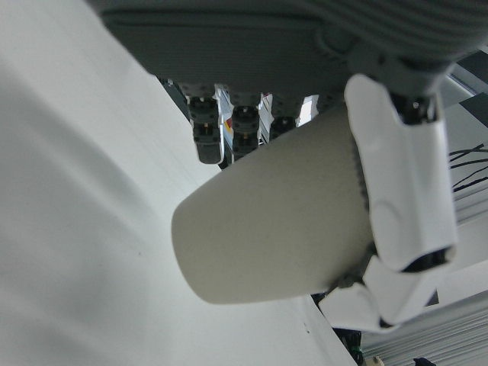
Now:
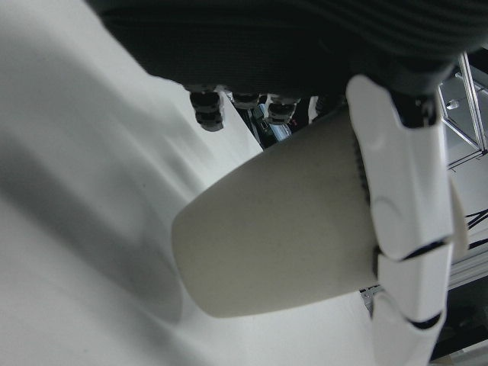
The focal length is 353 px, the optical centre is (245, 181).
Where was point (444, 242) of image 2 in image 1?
on the gripper
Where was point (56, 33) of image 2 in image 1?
out of view
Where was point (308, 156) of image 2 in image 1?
moved
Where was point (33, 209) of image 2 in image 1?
out of view
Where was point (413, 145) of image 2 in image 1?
moved
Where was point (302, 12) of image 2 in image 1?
on the gripper
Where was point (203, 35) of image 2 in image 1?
on the gripper
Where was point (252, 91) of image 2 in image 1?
on the gripper
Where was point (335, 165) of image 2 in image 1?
moved
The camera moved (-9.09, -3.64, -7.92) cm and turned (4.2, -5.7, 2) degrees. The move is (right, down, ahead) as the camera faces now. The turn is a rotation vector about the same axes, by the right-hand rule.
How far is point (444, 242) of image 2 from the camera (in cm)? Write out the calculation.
Same point in image 1: it moves with the camera, so can't triangulate
Estimated depth: about 8.1 cm
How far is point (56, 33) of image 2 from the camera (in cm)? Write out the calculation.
Same point in image 1: out of view, so can't triangulate
Estimated depth: about 18.3 cm
